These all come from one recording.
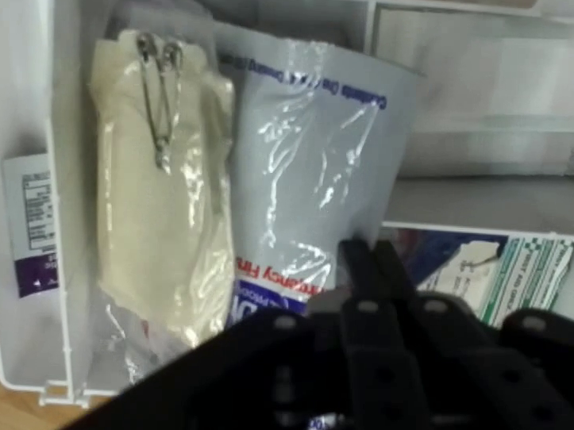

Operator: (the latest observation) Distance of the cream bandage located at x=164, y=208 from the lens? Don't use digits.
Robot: Eighteen centimetres.
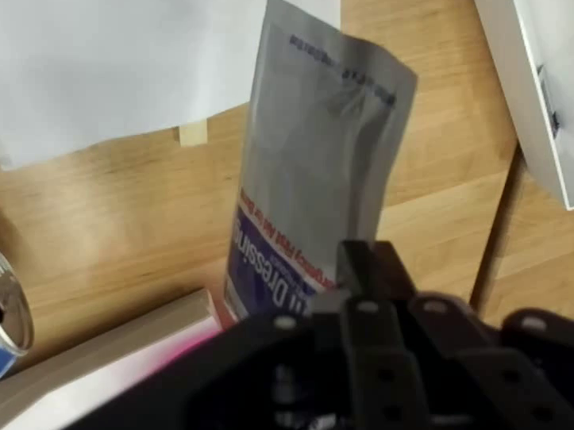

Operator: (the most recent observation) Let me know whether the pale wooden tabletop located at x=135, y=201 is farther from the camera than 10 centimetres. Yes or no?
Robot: Yes.
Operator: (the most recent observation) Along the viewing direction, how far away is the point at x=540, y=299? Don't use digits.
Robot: Fifty-five centimetres.
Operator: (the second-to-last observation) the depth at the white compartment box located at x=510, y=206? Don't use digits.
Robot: Twenty centimetres.
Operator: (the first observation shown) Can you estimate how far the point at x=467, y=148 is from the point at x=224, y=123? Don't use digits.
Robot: Nine centimetres.
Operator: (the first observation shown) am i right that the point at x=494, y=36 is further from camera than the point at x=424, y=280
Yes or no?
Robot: No.
